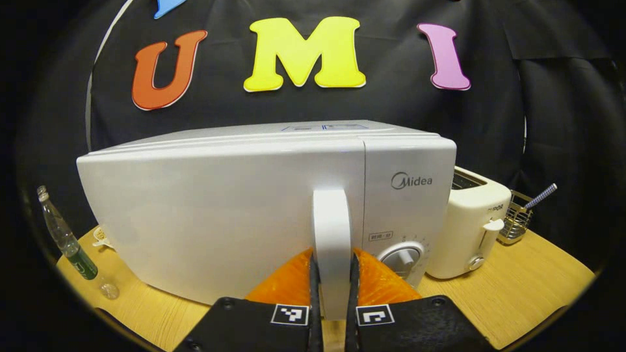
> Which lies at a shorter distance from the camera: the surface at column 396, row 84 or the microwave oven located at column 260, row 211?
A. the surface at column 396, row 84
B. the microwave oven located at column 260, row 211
B.
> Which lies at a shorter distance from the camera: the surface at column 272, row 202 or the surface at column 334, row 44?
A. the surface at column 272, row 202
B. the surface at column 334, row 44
A.
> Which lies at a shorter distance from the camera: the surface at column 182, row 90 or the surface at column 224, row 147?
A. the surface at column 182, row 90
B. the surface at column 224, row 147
B.
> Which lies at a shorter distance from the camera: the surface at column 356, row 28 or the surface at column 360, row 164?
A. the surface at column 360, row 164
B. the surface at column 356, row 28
A.
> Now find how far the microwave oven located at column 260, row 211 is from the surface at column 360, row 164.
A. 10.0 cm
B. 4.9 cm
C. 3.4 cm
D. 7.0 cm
D.
